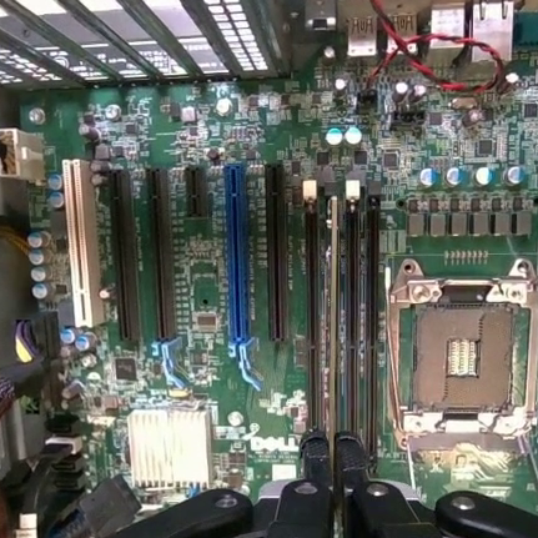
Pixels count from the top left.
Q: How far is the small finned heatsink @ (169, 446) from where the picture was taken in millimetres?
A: 268 millimetres.
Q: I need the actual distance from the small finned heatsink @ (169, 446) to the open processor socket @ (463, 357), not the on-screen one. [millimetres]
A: 165 millimetres.
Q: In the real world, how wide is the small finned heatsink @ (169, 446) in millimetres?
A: 46 millimetres.
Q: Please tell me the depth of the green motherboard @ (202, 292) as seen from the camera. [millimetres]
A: 264 millimetres.
